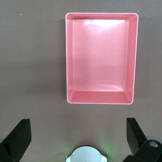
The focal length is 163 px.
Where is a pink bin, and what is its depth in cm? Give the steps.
Pixel: (101, 100)
Endpoints: (101, 103), (101, 13)
Size in the image = 103 - 13 = 90 px
Real size: about 32.5 cm
Depth = focal length * real size / size in the image = 163 * 32.5 / 90 = 58.9 cm
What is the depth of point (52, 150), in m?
0.754
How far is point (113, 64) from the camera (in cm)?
66.3
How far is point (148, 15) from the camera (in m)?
0.619
